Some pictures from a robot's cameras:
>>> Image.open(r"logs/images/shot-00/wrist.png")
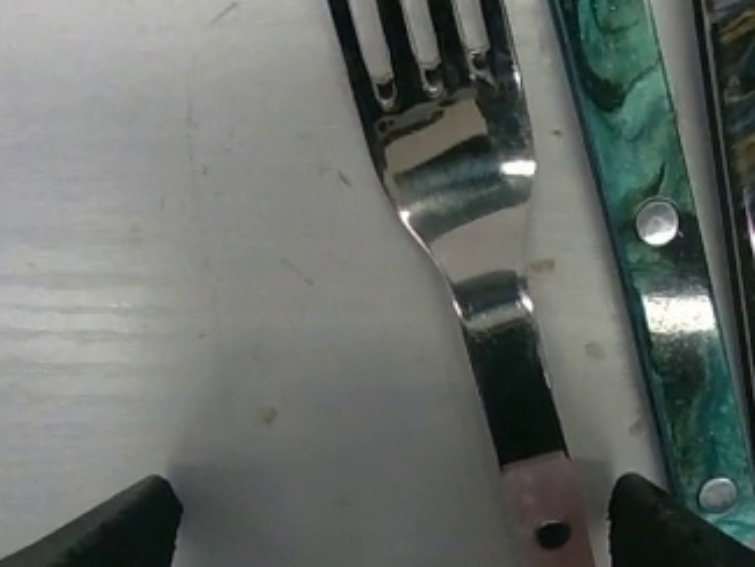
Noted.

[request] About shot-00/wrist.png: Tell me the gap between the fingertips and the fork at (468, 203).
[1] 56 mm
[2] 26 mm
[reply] 1
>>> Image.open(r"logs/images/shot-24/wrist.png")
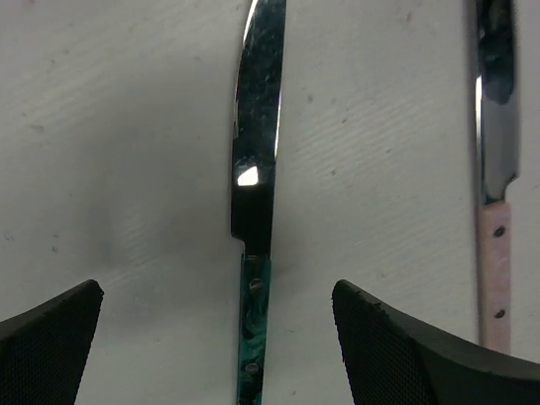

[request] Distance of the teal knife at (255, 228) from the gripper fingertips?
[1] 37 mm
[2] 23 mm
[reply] 1
